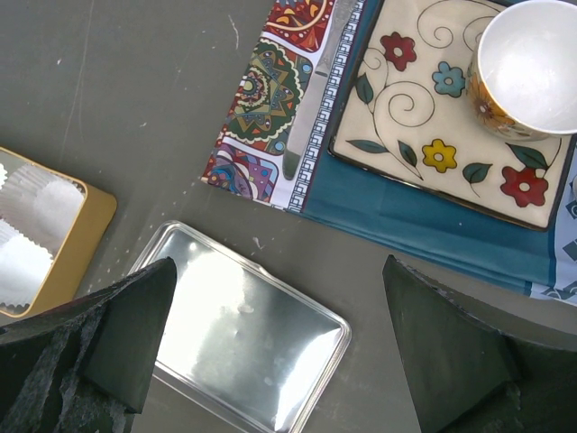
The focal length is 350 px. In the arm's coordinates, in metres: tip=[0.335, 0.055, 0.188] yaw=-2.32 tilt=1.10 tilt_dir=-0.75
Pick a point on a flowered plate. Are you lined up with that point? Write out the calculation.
Flowered plate: at (409, 128)
Where the gripper would land if it went straight down: (278, 285)
Error right in the image ≈ 0.121 m
Error up in the image ≈ 0.144 m
Image right, in the arm's axes = (cos(yaw), sin(yaw)) = (cos(-2.32), sin(-2.32)) = (-0.681, -0.732)
Image up, in the arm's axes = (-sin(yaw), cos(yaw)) = (0.732, -0.681)
Move = error right · image right + error up · image up = 0.121 · (-0.681, -0.732) + 0.144 · (0.732, -0.681) = (0.023, -0.187) m
Goal = tip + move = (0.335, 0.055) + (0.023, -0.187) = (0.358, -0.132) m
Length of the move = √(0.023² + (-0.187)²) = 0.188 m
Lined up (within 0.02 m)? 0.188 ≥ 0.02, so no
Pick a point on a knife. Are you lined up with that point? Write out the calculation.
Knife: at (307, 112)
Where the gripper would land if it went straight down: (278, 285)
Error right in the image ≈ 0.026 m
Error up in the image ≈ 0.164 m
Image right, in the arm's axes = (cos(yaw), sin(yaw)) = (cos(-2.32), sin(-2.32)) = (-0.681, -0.732)
Image up, in the arm's axes = (-sin(yaw), cos(yaw)) = (0.732, -0.681)
Move = error right · image right + error up · image up = 0.026 · (-0.681, -0.732) + 0.164 · (0.732, -0.681) = (0.102, -0.131) m
Goal = tip + move = (0.335, 0.055) + (0.102, -0.131) = (0.437, -0.076) m
Length of the move = √(0.102² + (-0.131)²) = 0.166 m
Lined up (within 0.02 m)? 0.166 ≥ 0.02, so no
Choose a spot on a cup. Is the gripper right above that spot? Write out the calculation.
Cup: at (521, 72)
Where the gripper would land if it went straight down: (278, 285)
Error right in the image ≈ 0.225 m
Error up in the image ≈ 0.196 m
Image right, in the arm's axes = (cos(yaw), sin(yaw)) = (cos(-2.32), sin(-2.32)) = (-0.681, -0.732)
Image up, in the arm's axes = (-sin(yaw), cos(yaw)) = (0.732, -0.681)
Move = error right · image right + error up · image up = 0.225 · (-0.681, -0.732) + 0.196 · (0.732, -0.681) = (-0.010, -0.298) m
Goal = tip + move = (0.335, 0.055) + (-0.010, -0.298) = (0.325, -0.243) m
Length of the move = √((-0.010)² + (-0.298)²) = 0.298 m
Lined up (within 0.02 m)? 0.298 ≥ 0.02, so no
